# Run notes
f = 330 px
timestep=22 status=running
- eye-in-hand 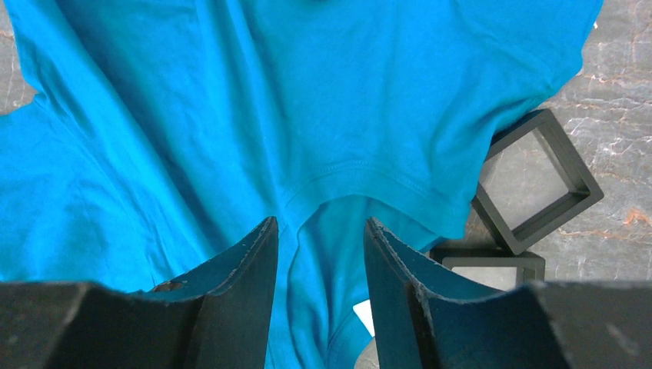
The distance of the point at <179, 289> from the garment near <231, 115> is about 17 cm.
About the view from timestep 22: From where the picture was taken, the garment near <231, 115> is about 22 cm away.
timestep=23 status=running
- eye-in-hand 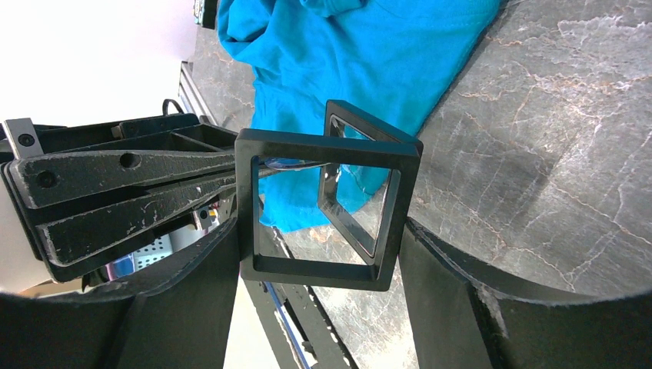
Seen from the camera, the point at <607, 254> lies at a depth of 12 cm.
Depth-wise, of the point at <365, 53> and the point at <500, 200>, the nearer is the point at <500, 200>.
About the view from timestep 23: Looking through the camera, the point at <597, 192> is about 13 cm away.
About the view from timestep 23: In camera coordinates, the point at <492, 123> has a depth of 16 cm.
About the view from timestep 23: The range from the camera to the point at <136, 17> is 60 cm.
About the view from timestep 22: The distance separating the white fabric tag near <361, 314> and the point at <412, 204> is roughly 8 cm.
